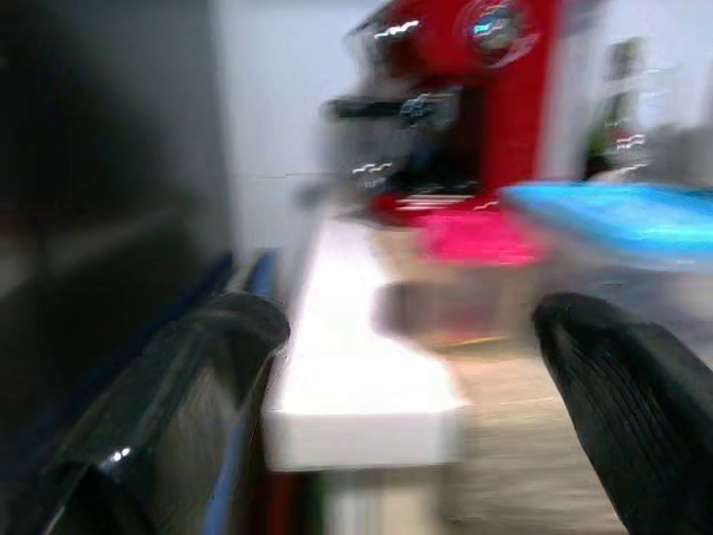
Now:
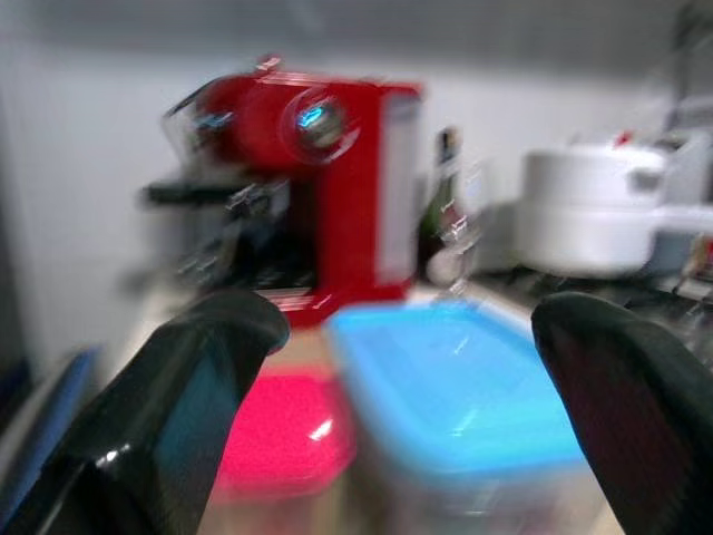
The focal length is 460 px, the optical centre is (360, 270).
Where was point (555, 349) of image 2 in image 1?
on the gripper
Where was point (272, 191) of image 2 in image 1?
[443, 99]
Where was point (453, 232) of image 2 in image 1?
[626, 149]
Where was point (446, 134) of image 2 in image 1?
[626, 45]
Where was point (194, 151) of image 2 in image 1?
[374, 65]
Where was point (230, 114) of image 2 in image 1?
[409, 23]
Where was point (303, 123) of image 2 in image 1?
[479, 26]
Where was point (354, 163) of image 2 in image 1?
[527, 67]
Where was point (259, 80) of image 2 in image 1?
out of view
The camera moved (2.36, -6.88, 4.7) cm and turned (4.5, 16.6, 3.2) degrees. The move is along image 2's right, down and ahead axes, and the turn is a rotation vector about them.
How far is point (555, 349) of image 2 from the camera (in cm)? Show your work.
Match in image 1: it moves with the camera, so can't triangulate
Estimated depth ≈ 9.2 cm
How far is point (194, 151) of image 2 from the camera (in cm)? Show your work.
Match in image 1: (374, 65)
Lens distortion: small
Corrected for the turn = (374, 65) rotated by (-4.5, -16.6, -3.2) degrees = (229, 104)
Parallax in y = 104 − 151 = -47 px
Pixels from centre = 104 − 270 = -166 px
Depth = (focal length × move down − pixels from centre × move ahead) ÷ parallax = (460 × (-6.88) − (-166) × 4.7) ÷ (-47) = (-3164.8 − (-780.2)) ÷ (-47) = -2384.6 ÷ (-47) = 50.7 cm
